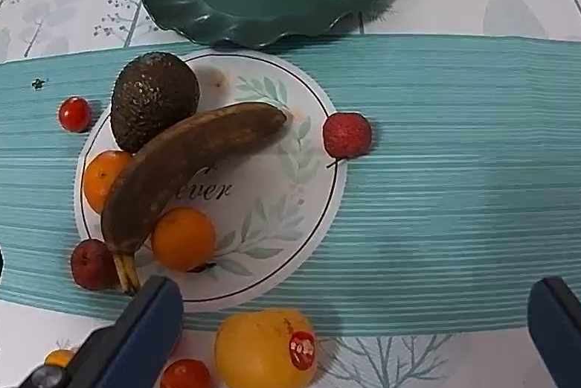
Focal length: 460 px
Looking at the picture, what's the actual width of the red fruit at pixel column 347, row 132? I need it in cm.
3.1 centimetres
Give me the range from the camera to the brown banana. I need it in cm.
26.4 centimetres
